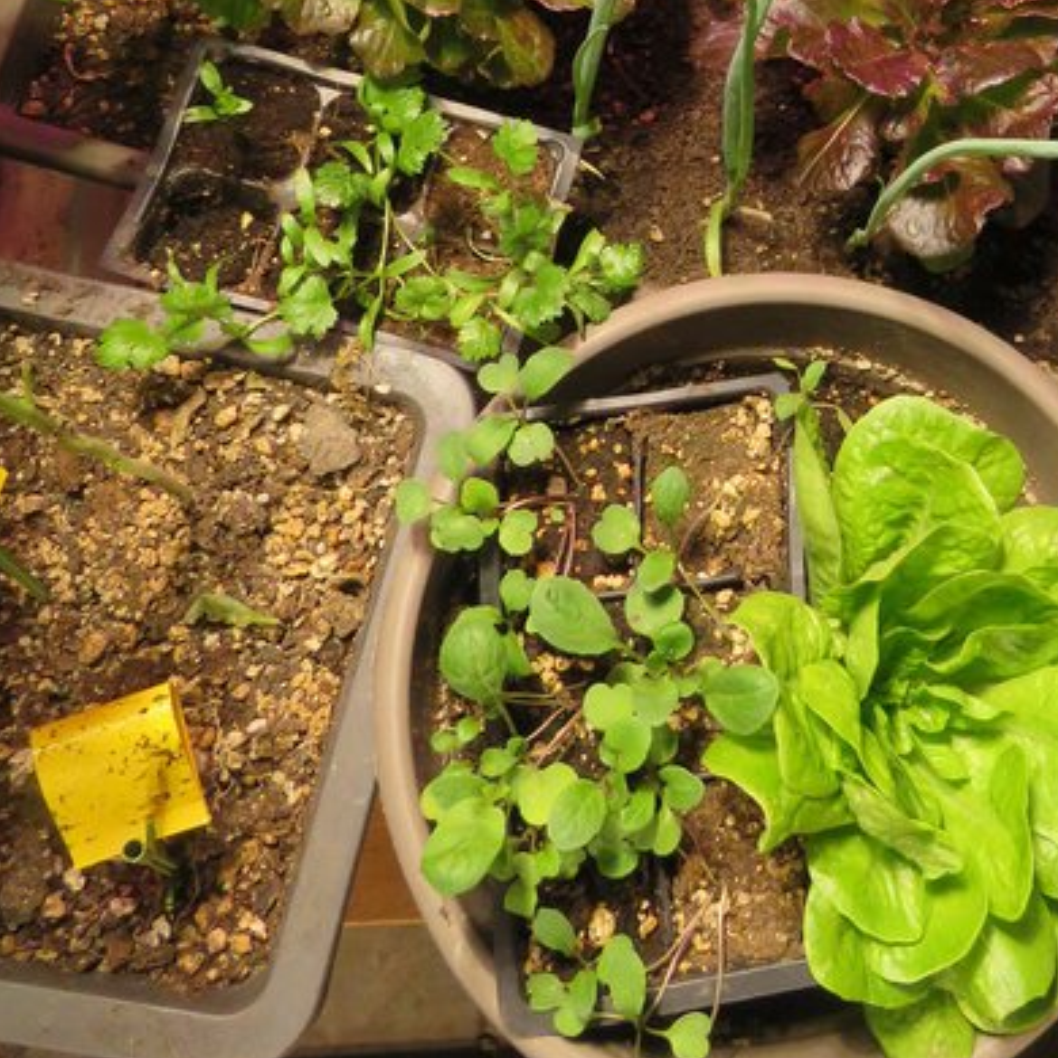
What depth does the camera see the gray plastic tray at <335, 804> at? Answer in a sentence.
I'd say 77.0 centimeters.

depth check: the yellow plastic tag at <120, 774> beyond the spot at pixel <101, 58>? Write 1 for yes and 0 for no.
0

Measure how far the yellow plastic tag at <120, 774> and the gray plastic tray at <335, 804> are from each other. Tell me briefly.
Just about 9.3 centimeters.

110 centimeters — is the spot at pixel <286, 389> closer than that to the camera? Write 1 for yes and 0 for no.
1

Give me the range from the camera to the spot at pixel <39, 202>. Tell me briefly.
Looks like 101.9 centimeters.

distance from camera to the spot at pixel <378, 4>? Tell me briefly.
Close to 86.9 centimeters.

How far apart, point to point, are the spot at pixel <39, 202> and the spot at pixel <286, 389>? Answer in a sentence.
I'd say 27.2 centimeters.

